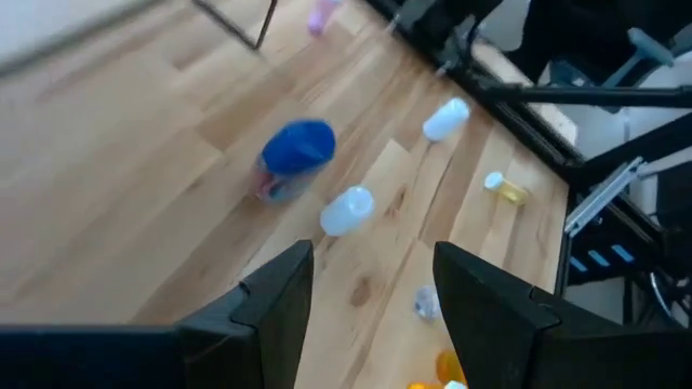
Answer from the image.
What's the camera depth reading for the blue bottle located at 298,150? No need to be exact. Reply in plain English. The blue bottle located at 298,150 lies at roughly 282 mm from the camera.
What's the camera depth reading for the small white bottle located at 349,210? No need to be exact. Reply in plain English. The small white bottle located at 349,210 lies at roughly 323 mm from the camera.
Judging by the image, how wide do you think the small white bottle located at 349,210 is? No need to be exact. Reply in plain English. The breadth of the small white bottle located at 349,210 is about 34 mm.
